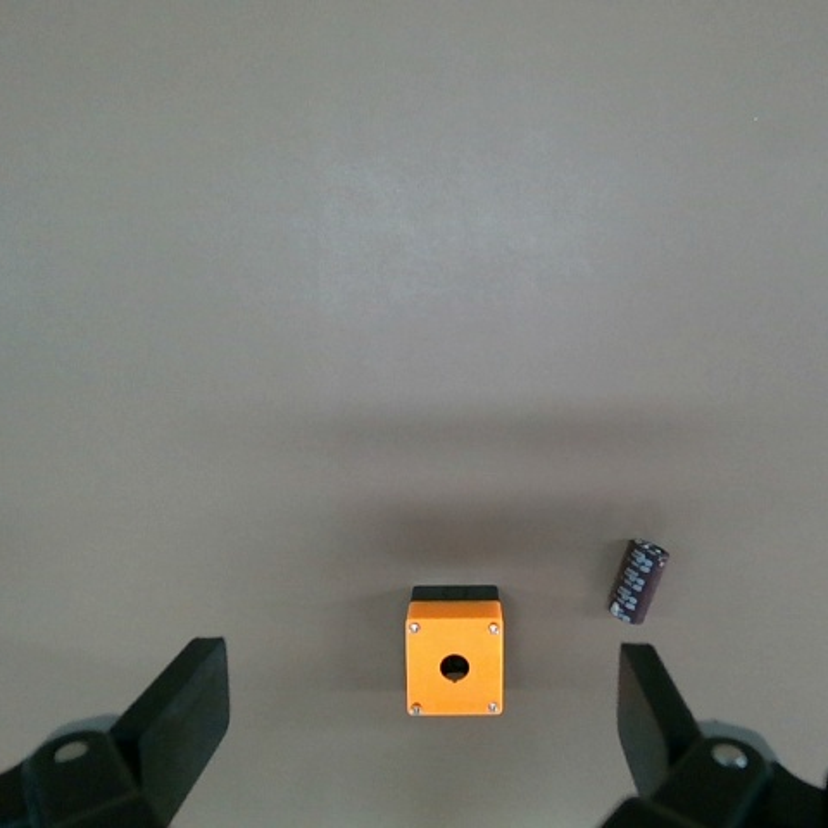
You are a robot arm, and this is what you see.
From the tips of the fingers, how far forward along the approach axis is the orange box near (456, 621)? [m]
Around 0.323 m.
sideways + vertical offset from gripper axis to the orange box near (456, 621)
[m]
Right by 0.001 m; down by 0.132 m.
